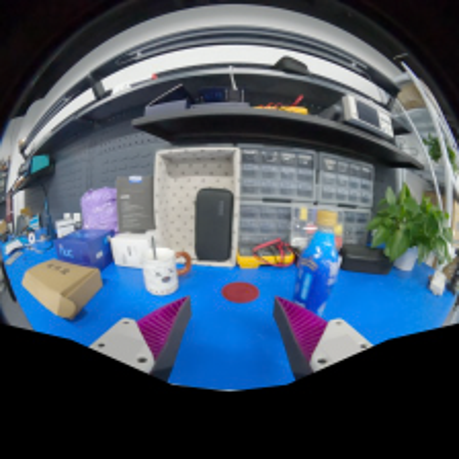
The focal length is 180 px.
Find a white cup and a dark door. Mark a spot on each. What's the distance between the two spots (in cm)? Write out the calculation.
White cup: pixel (160, 273), depth ≈ 35.5 cm
Dark door: pixel (201, 205), depth ≈ 50.0 cm
Gap in the image plane ≈ 17.4 cm
Depth gap = 50.0 − 35.5 = 14.5 cm
Distance = √(gap in the image plane² + depth gap²) = √(17.4² + 14.5²) = 22.6 cm
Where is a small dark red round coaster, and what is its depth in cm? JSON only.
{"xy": [240, 291], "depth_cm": 40.4}
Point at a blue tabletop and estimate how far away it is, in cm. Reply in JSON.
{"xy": [230, 349], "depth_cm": 23.9}
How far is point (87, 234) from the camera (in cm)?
46.4
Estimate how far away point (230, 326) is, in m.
0.293
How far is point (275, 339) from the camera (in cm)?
25.7
